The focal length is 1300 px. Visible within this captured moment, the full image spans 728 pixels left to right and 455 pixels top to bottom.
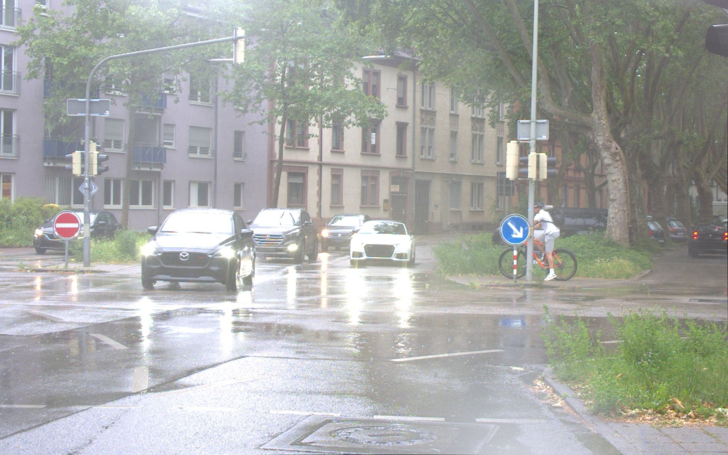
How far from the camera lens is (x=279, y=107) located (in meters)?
72.9

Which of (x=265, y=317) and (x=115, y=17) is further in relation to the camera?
(x=115, y=17)

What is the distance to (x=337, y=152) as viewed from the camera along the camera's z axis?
77.9 m

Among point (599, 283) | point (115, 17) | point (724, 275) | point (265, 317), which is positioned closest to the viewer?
point (724, 275)

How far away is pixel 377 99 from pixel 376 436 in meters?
59.5

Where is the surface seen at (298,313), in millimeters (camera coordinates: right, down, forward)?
(-850, 1217, 17523)

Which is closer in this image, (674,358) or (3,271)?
(674,358)

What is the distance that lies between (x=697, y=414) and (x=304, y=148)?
6602 cm

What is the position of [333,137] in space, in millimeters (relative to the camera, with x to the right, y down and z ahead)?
(-1688, -5030, 77472)

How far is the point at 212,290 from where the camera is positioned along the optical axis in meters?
22.8

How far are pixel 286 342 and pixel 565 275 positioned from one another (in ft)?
56.9

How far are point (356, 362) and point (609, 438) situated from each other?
12.8 ft

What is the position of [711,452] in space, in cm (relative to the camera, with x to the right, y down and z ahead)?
(220, 143, 817)

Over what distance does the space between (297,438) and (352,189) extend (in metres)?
71.1

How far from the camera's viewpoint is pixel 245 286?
2352 cm

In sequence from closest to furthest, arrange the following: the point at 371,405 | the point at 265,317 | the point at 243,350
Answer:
1. the point at 371,405
2. the point at 243,350
3. the point at 265,317

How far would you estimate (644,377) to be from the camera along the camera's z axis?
10.6 metres

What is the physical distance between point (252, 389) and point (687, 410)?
11.3 feet

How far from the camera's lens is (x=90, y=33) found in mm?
53314

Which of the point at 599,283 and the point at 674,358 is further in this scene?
the point at 599,283

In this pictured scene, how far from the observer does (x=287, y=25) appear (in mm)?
68147

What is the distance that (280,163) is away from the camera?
73024 mm

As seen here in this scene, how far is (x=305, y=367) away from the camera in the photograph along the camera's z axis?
1185 centimetres
